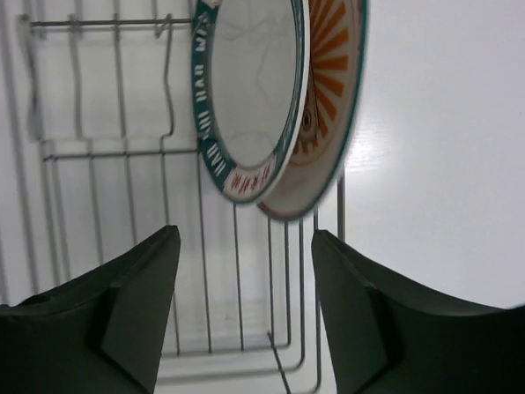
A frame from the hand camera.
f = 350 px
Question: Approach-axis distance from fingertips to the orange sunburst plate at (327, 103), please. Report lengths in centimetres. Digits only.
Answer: 5

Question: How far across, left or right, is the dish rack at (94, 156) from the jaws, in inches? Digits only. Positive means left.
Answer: 5

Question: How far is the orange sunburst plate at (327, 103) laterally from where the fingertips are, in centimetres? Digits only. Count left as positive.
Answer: -4

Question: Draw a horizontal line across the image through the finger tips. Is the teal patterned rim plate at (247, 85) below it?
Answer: no

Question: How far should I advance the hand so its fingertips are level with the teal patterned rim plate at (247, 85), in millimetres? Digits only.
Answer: 119

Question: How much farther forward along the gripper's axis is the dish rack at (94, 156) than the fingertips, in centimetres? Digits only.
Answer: 14

